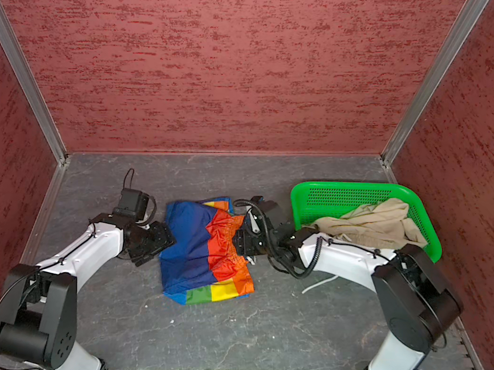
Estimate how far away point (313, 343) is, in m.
0.834
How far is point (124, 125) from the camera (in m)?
1.179
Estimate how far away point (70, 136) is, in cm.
121.7
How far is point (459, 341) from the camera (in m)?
0.866
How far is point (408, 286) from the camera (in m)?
0.483
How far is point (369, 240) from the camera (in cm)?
90.4
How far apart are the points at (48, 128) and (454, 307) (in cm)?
117.9
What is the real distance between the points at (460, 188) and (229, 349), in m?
0.750
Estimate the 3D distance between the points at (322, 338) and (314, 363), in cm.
6.5
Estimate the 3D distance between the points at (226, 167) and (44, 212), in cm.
63.0
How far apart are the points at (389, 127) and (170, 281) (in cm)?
90.6
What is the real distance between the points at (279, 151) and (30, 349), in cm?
102.7
